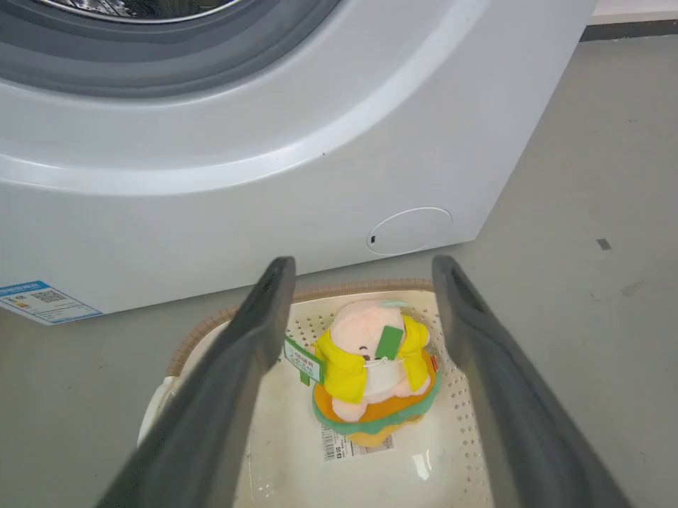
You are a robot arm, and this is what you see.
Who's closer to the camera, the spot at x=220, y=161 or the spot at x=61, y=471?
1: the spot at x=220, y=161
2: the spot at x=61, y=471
1
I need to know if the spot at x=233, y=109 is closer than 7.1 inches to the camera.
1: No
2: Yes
1
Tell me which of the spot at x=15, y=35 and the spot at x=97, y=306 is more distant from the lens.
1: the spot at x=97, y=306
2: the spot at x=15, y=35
1
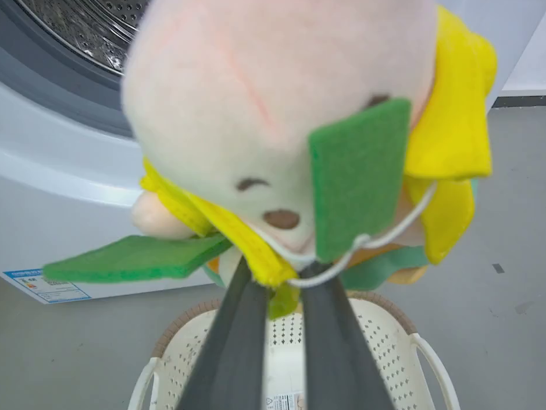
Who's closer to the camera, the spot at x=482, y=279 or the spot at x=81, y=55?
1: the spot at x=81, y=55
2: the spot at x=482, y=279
1
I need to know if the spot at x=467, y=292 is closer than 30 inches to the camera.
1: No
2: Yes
2
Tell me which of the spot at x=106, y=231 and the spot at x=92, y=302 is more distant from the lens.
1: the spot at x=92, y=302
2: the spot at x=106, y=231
1
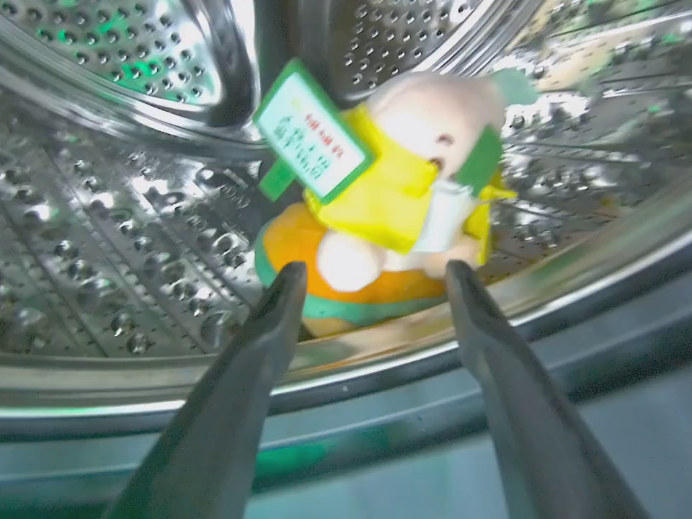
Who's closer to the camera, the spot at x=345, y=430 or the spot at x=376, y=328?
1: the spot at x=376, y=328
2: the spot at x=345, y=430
2
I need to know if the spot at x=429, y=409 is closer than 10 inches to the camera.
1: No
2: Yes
2
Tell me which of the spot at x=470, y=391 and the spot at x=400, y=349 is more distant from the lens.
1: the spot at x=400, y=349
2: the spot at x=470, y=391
1
